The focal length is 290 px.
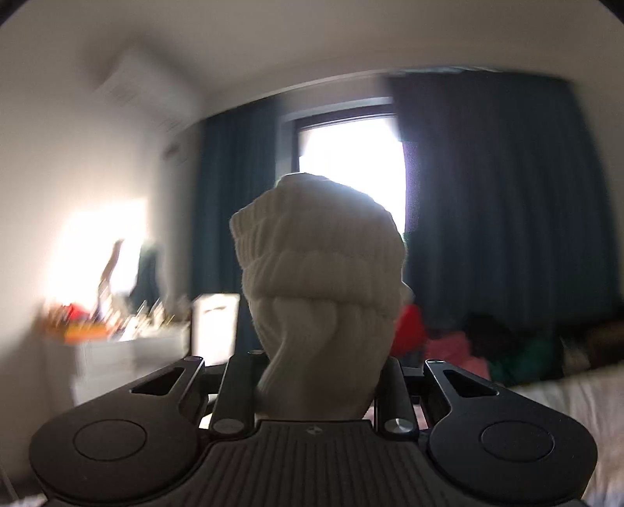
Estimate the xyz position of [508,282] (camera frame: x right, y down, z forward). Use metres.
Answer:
(1.168, 0.059, 1.494)

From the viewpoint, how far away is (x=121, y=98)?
4.783ft

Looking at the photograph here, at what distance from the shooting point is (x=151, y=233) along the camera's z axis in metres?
1.841

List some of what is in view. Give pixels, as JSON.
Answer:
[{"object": "bunched cream knit garment", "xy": [320, 273]}]

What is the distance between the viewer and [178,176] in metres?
2.080

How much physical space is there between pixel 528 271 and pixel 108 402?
194.5 centimetres

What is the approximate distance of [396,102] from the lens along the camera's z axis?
1.765 meters

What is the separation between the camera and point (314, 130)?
7.045 ft

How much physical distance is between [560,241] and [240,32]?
8.292 ft

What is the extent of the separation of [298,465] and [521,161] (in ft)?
6.903

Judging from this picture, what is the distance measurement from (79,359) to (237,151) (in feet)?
6.210

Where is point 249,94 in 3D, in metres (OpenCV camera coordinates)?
(-0.517, -1.405, 1.956)

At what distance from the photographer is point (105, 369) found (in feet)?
3.306

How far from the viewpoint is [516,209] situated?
4.879 feet

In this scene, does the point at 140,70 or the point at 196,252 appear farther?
the point at 196,252

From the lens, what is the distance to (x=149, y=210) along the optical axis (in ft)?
5.986

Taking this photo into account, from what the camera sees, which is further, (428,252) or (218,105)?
(218,105)

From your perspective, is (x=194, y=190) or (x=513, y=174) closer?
(x=513, y=174)
